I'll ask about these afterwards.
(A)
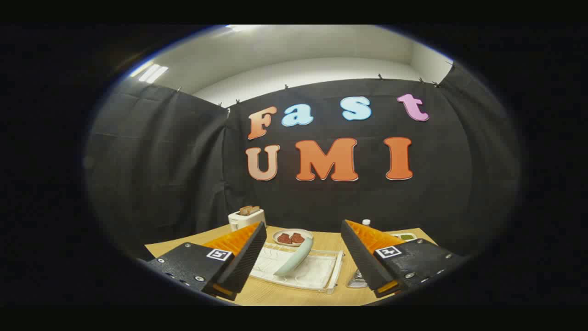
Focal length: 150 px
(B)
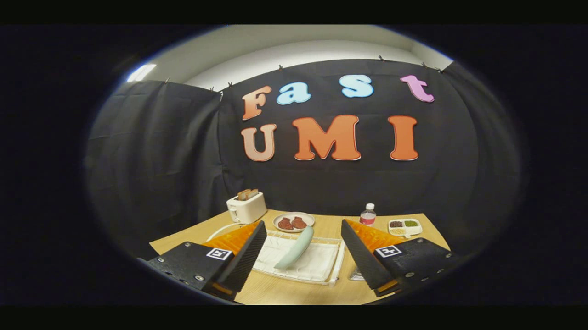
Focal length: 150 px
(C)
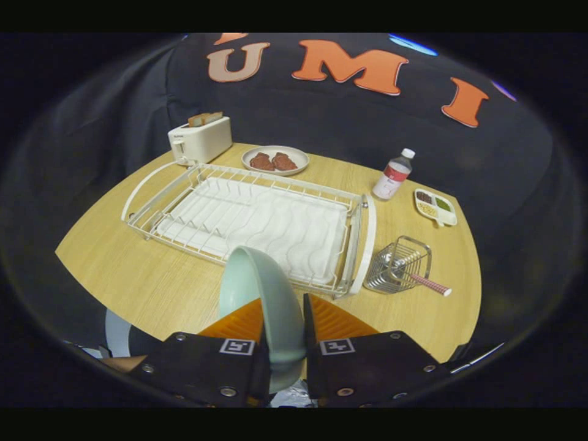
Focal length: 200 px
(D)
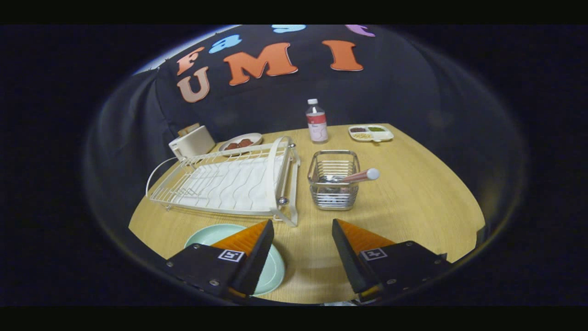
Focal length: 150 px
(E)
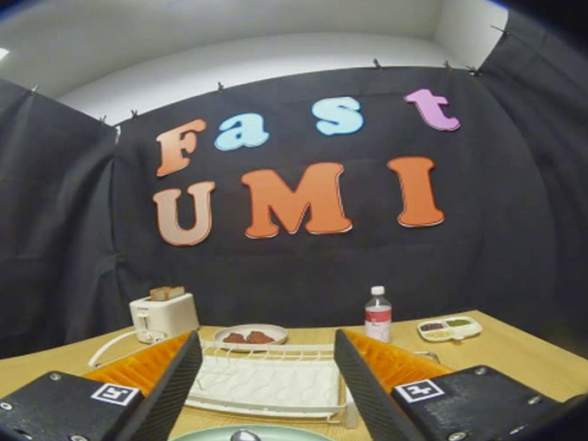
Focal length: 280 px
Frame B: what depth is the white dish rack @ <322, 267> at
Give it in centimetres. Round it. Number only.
37
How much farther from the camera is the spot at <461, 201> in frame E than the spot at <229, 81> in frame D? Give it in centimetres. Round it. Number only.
26
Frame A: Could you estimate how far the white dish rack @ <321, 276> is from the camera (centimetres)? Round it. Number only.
37
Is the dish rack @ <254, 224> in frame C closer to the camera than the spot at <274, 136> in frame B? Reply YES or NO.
YES
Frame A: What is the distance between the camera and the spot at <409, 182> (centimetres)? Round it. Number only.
62
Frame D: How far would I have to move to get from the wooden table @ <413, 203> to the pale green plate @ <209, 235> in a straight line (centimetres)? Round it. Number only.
45
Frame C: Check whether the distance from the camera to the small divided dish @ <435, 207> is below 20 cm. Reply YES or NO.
NO
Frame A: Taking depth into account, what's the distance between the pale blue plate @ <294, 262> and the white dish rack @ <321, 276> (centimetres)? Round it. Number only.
18
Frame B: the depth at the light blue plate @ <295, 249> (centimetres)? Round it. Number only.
31
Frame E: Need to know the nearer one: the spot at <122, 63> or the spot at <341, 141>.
spot at <341, 141>
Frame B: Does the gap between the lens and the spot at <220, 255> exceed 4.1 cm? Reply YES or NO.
YES
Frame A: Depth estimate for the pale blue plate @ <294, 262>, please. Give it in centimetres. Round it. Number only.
30
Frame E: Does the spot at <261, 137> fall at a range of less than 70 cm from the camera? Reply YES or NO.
NO
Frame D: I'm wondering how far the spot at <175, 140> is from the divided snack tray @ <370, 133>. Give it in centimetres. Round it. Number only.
83
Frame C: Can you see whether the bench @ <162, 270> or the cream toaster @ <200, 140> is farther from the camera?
cream toaster
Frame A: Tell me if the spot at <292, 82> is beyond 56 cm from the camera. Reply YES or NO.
YES
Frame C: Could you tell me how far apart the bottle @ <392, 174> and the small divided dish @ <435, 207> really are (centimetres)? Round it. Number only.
24
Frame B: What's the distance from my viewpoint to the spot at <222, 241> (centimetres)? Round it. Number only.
9
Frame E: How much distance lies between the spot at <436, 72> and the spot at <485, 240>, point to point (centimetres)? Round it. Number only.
75
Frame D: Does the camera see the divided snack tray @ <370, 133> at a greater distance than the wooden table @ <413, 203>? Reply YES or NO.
YES
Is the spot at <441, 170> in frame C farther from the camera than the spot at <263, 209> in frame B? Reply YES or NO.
NO
